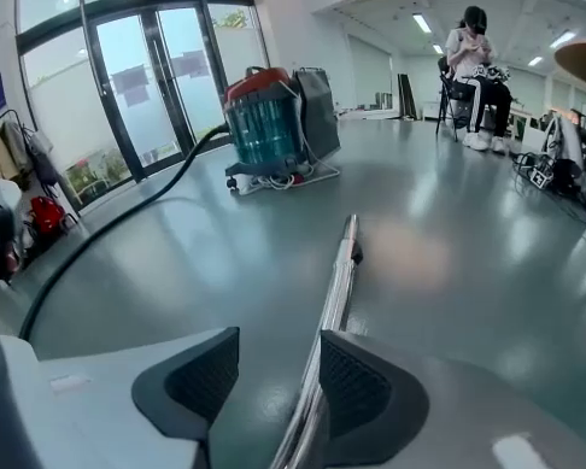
Operator: Estimate the camera's range to the metal vacuum wand at <339, 283>.
a. 27 cm
b. 112 cm
c. 54 cm
d. 230 cm
Robot: a.
Operator: How far apart, point to point, are the spot at <181, 147> and the metal vacuum wand at <339, 283>?
a. 291 cm
b. 92 cm
c. 164 cm
d. 516 cm
Robot: a.
Operator: Depth to the spot at <384, 286>, please.
a. 17 cm
b. 29 cm
Robot: b.
Operator: Give an estimate of the distance between the spot at <384, 286> and the spot at <323, 142>.
a. 69 cm
b. 151 cm
c. 14 cm
d. 31 cm
Robot: a.
Operator: camera to the spot at <294, 142> distance pls
a. 32 cm
b. 69 cm
Robot: b.
Operator: Depth estimate for the spot at <277, 188>, please.
a. 114 cm
b. 185 cm
c. 70 cm
Robot: c.
Operator: How much farther than the spot at <358, 263> is the spot at <323, 142> from the camera?
a. 73 cm
b. 29 cm
c. 18 cm
d. 46 cm
Robot: d.
